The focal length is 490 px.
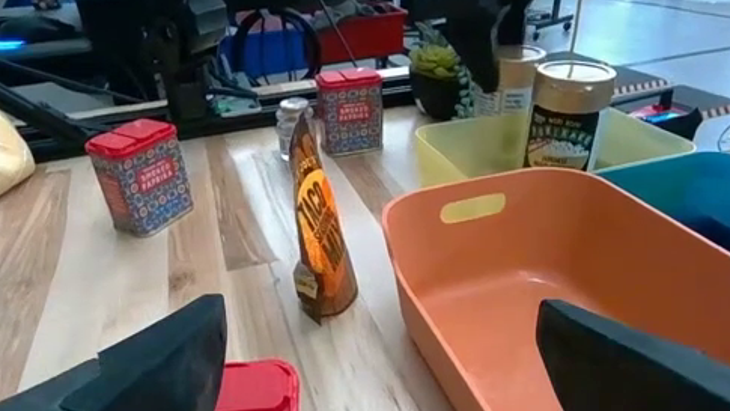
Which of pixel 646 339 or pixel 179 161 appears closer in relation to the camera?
pixel 646 339

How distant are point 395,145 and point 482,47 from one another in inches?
6.26

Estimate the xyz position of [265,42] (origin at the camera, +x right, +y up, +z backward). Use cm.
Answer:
(-34.0, 55.1, -167.7)

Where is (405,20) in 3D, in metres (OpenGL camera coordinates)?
(0.197, 0.918, -2.497)

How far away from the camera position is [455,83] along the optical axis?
577mm

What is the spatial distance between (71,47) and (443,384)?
80.4 cm

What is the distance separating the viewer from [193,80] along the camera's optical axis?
571mm

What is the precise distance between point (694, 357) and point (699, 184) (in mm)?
358

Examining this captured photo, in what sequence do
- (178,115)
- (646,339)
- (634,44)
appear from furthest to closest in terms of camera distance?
(634,44), (178,115), (646,339)

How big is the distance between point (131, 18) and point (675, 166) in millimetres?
777

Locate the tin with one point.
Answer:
[247,410]

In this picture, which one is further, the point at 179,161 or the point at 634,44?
the point at 634,44

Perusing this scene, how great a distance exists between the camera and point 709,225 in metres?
0.376

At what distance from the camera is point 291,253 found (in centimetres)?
37.8

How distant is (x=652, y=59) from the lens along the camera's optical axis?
337.6 centimetres

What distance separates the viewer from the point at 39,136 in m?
0.539

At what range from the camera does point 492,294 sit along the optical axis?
12.79 inches

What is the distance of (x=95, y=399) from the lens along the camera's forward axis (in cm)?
5.8
